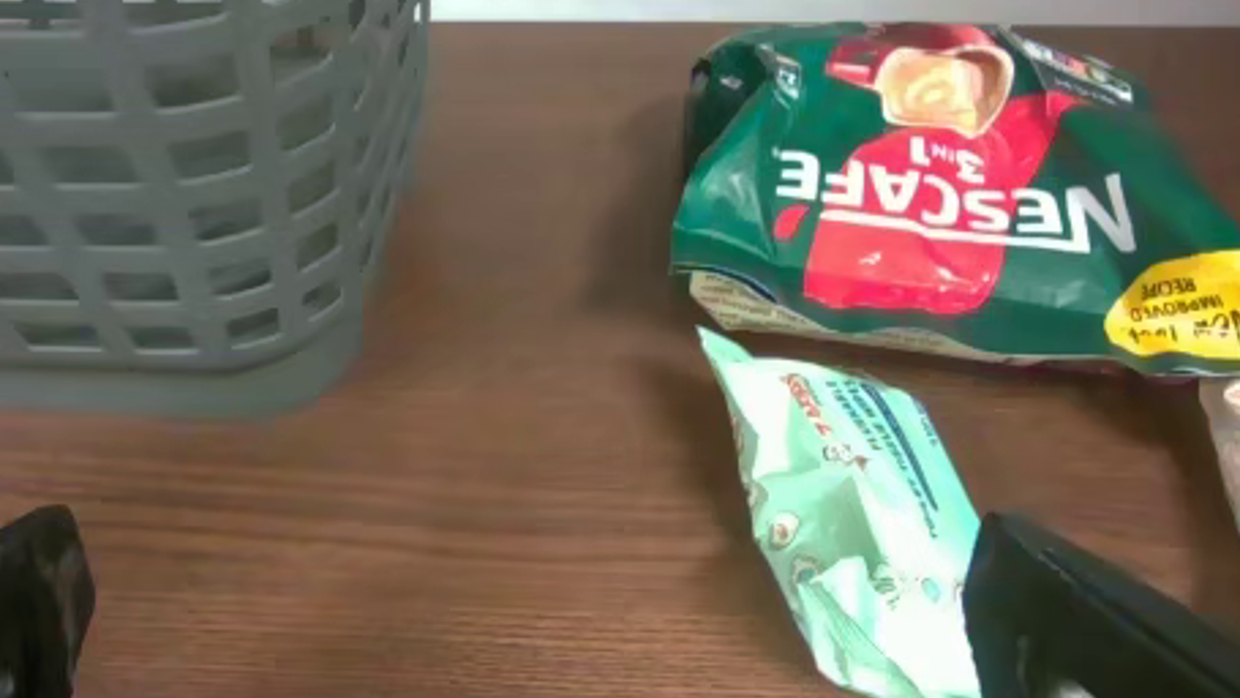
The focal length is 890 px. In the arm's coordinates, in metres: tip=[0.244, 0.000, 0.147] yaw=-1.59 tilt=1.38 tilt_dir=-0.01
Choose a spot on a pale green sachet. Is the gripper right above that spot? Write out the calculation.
Pale green sachet: at (848, 519)
Going straight down, the gripper lands: below the image
Gap right in the image ≈ 0.085 m
Gap up in the image ≈ 0.095 m
Image right, in the arm's axes = (cos(yaw), sin(yaw)) = (cos(-1.59), sin(-1.59)) = (-0.019, -1.000)
Image up, in the arm's axes = (-sin(yaw), cos(yaw)) = (1.000, -0.019)
Move = gap right × image right + gap up × image up = 0.085 × (-0.019, -1.000) + 0.095 × (1.000, -0.019) = (0.093, -0.087) m
Goal = tip + move = (0.244, 0.000) + (0.093, -0.087) = (0.337, -0.087) m
Length of the move = √(0.093² + (-0.087)²) = 0.127 m
Lined up (within 0.02 m)? 0.127 ≥ 0.02, so no
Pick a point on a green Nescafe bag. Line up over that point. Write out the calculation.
Green Nescafe bag: at (947, 208)
Going straight down, the gripper lands: below the image
Gap right in the image ≈ 0.148 m
Gap up in the image ≈ 0.208 m
Image right, in the arm's axes = (cos(yaw), sin(yaw)) = (cos(-1.59), sin(-1.59)) = (-0.019, -1.000)
Image up, in the arm's axes = (-sin(yaw), cos(yaw)) = (1.000, -0.019)
Move = gap right × image right + gap up × image up = 0.148 × (-0.019, -1.000) + 0.208 × (1.000, -0.019) = (0.205, -0.152) m
Goal = tip + move = (0.244, 0.000) + (0.205, -0.152) = (0.449, -0.152) m
Length of the move = √(0.205² + (-0.152)²) = 0.255 m
Lined up before moving (within 0.02 m)? 0.255 ≥ 0.02, so no
